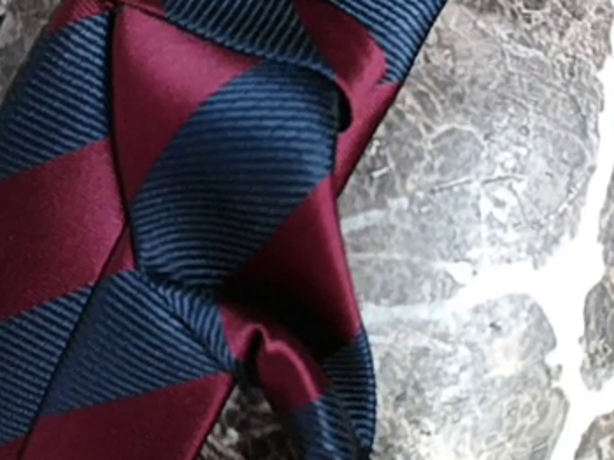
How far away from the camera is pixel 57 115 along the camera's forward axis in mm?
87

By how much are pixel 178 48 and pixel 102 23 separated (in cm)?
1.4

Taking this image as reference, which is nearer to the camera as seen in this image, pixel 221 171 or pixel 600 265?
pixel 221 171

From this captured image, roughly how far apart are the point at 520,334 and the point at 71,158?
0.273 feet

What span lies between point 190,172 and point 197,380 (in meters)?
0.03

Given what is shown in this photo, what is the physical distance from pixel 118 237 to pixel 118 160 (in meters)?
0.01

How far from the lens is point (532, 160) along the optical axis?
0.349 feet

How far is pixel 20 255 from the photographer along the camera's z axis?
87mm

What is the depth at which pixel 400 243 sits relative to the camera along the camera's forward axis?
10.3 centimetres

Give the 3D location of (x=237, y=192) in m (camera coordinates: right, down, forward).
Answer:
(-0.010, -0.005, 0.087)

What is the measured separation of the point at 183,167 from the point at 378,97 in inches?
1.30

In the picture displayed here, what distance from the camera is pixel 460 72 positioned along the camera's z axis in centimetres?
10.5

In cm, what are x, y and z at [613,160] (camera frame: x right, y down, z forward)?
(6.1, -1.3, 10.9)

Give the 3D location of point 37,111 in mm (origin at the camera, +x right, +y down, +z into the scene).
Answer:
(-42, -18, 86)

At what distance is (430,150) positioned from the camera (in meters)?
0.10

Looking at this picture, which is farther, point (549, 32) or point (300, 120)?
point (549, 32)

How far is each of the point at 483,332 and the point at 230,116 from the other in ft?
0.19

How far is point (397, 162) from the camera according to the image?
4.04 inches

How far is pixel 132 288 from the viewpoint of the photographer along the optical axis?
91 mm

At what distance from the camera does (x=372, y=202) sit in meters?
0.10
